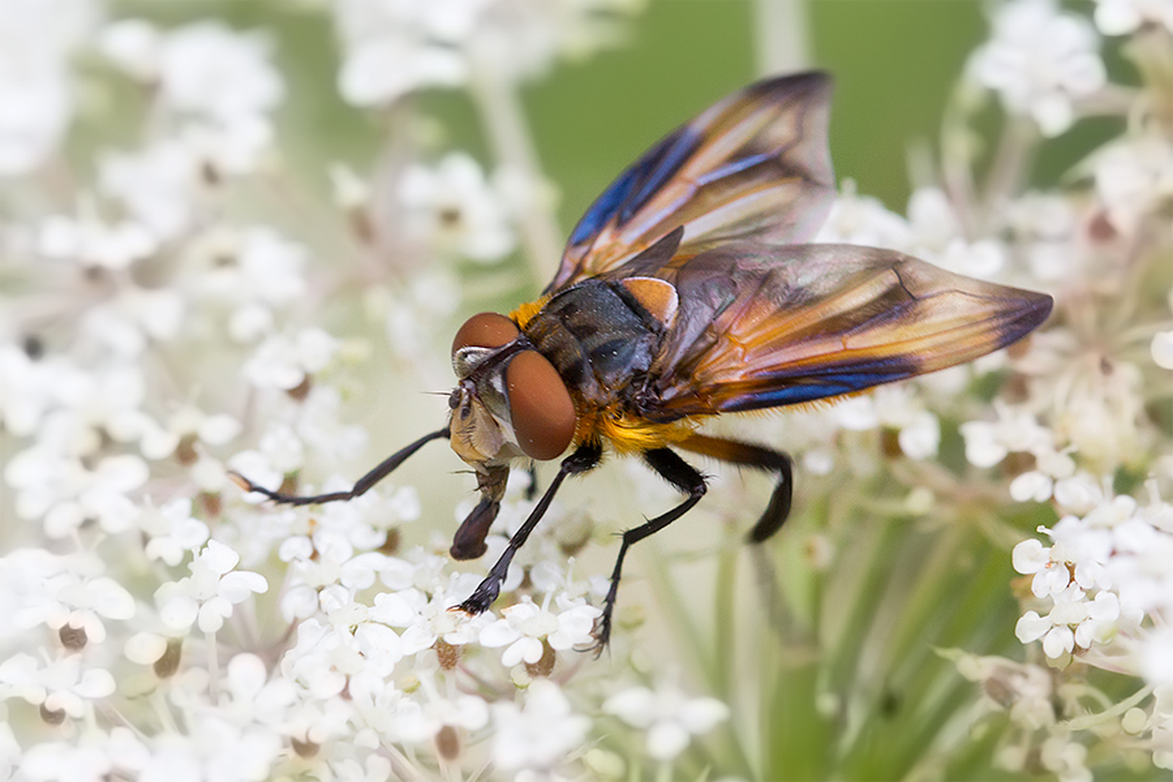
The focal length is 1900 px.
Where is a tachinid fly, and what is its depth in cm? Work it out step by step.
Pixel: (699, 321)
Opposite edges: (269, 497), (1044, 295)
Size in pixels = √((1044 − 269)² + (497 − 295)²) = 801 px
True size ≈ 1.5 cm
Depth = focal length × true size / size in pixels = 1900 × 1.5 / 801 = 3.6 cm
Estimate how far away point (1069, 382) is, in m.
0.038
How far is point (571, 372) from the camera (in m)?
0.035
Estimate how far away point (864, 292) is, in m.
0.035
